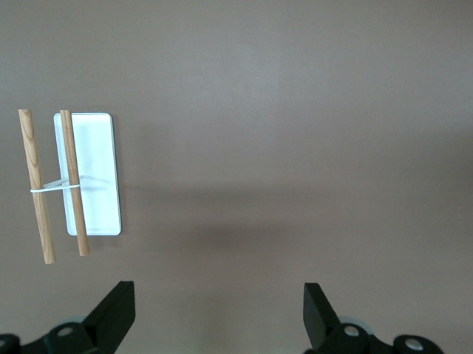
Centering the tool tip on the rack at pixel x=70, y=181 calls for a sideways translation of 26.3 cm to the left.
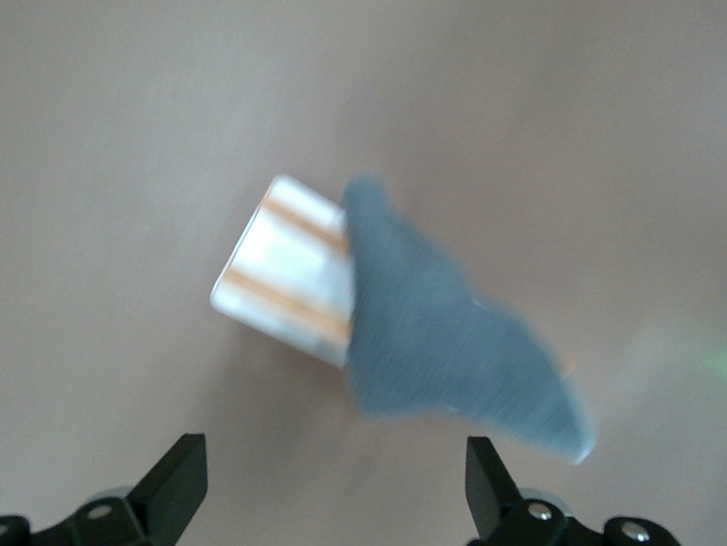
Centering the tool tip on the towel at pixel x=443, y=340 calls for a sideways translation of 6.2 cm to the right.
